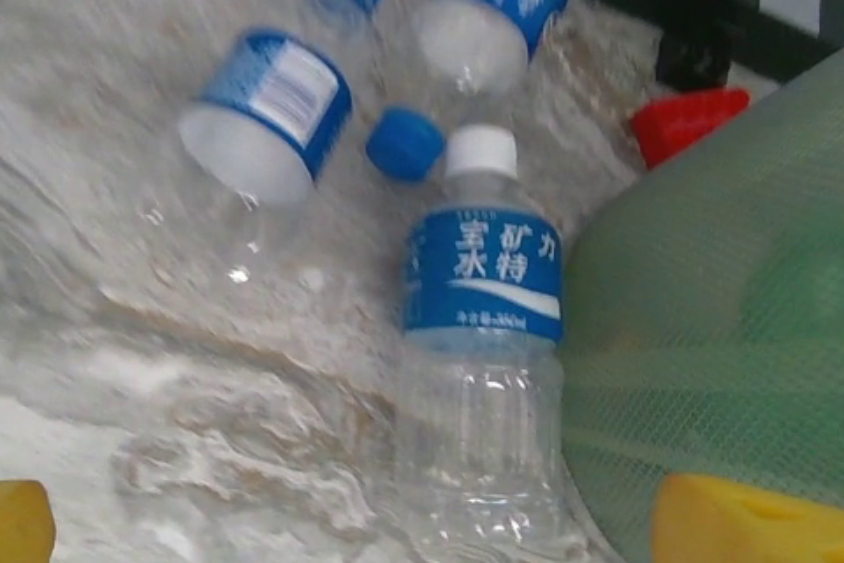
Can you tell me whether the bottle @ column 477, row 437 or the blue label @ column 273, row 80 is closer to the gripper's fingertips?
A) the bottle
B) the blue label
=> A) the bottle
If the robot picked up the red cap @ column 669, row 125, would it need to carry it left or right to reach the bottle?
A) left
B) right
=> A) left
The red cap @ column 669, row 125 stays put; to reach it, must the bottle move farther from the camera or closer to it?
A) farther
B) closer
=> A) farther
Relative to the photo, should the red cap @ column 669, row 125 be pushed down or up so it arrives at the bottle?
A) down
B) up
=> A) down
